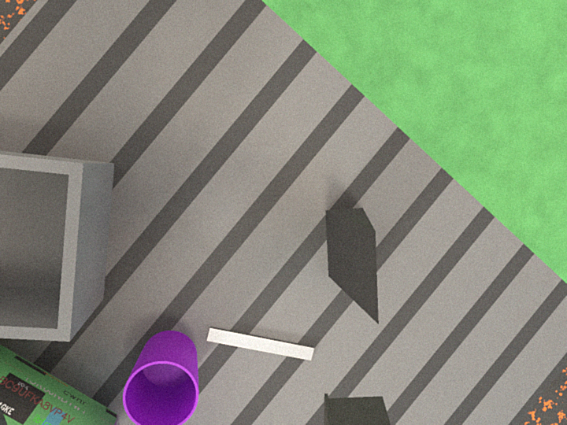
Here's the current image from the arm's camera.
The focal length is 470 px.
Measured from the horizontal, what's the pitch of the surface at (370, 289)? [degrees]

90 deg.

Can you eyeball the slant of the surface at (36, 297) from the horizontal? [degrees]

90 deg.

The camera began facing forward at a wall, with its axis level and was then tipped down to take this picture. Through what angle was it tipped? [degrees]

79 deg.

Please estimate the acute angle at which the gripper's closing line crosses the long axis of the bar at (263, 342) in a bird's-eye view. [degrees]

16 deg.

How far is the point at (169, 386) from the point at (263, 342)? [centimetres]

6.5 cm.

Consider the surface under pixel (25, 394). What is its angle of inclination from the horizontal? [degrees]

65 deg.

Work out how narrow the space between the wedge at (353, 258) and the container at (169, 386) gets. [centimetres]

9.6 cm.

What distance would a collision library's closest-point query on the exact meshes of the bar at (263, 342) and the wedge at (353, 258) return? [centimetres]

4.9 cm.

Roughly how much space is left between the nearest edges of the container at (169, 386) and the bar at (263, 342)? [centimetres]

0.8 cm.

